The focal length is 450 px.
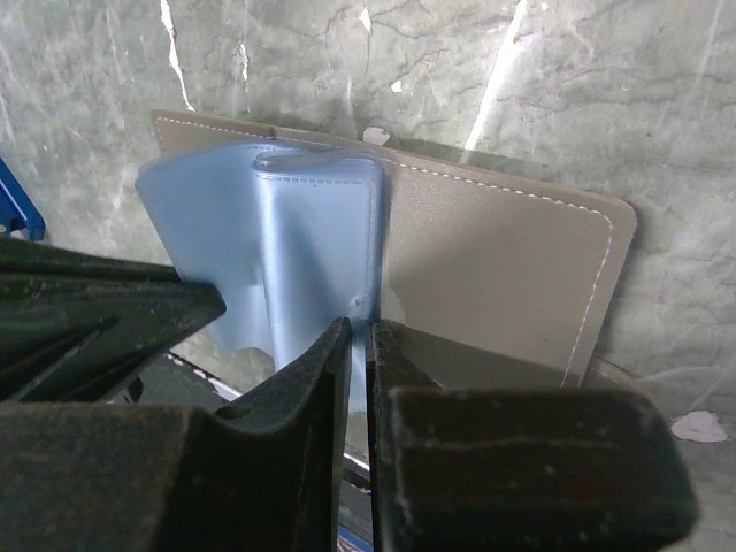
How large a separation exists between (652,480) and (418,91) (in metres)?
0.099

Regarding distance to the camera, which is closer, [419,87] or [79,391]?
[419,87]

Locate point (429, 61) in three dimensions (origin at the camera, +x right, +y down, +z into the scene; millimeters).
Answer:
(12, -49, 105)

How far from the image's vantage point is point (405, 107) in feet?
0.374

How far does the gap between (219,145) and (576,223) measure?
10.2cm

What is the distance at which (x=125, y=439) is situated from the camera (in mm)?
32

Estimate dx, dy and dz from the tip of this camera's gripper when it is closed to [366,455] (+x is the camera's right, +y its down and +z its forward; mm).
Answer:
(-1, 61, 43)

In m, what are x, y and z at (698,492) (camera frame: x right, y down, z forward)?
(0.079, 0.054, 0.110)

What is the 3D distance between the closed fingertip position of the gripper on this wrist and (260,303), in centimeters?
4.6

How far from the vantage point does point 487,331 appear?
0.406 ft

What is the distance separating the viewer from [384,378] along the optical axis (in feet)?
0.302

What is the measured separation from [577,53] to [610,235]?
3.8 cm

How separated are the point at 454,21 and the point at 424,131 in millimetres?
25

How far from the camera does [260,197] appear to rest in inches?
4.87

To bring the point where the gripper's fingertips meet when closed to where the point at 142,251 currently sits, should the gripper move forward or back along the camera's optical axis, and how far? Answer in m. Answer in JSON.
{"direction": "forward", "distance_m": 0.088}

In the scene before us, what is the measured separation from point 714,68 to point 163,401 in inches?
13.28

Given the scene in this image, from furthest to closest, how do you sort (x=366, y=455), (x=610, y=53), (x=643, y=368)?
(x=366, y=455) > (x=643, y=368) > (x=610, y=53)

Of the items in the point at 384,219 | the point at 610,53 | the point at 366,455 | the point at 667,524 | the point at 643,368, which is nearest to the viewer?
the point at 667,524

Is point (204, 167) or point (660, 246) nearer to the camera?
point (660, 246)

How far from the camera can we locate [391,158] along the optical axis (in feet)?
0.394

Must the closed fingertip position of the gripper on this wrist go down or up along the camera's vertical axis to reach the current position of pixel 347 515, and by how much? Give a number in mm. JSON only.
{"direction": "down", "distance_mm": 103}

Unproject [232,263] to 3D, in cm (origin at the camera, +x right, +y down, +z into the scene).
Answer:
(-5.0, -0.3, 15.8)

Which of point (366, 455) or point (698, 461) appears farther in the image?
point (366, 455)

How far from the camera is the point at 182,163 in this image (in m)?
0.132

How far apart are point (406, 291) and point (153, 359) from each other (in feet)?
0.300

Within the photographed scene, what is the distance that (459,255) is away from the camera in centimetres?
11.9

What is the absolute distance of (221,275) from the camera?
0.159m
